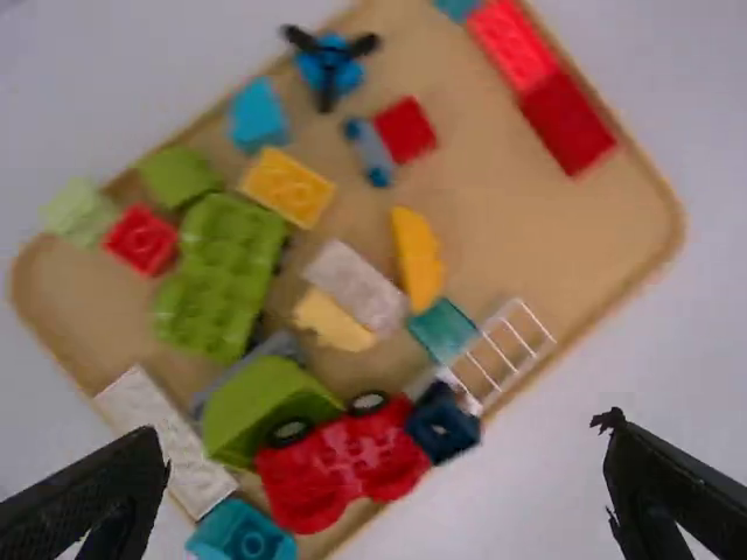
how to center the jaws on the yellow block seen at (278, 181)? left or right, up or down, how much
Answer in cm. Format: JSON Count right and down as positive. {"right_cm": -6.4, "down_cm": -0.8}
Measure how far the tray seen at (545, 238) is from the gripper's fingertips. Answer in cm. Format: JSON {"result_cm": 25.5}
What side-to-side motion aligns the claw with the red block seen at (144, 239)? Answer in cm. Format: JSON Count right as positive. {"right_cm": -14.2}
